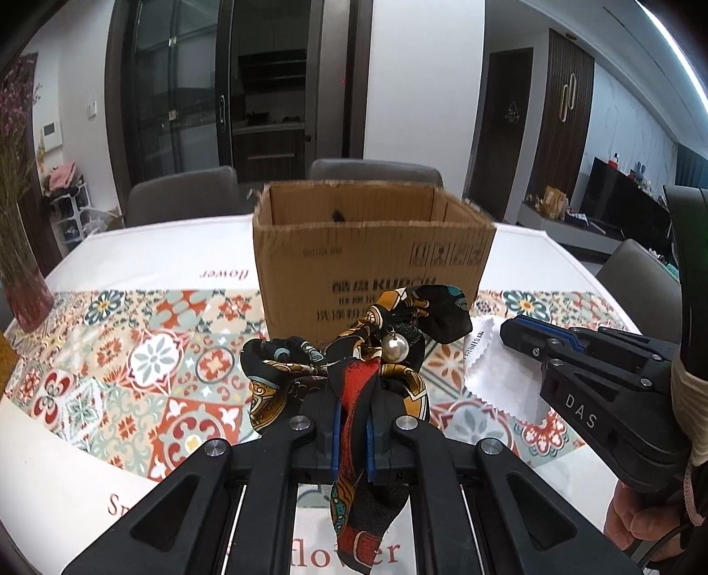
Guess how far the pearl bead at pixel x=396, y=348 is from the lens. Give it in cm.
14.0 cm.
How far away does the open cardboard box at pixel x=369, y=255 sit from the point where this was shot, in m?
0.238 m.
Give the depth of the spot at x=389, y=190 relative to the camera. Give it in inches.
13.8 in.
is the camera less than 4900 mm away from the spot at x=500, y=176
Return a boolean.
True
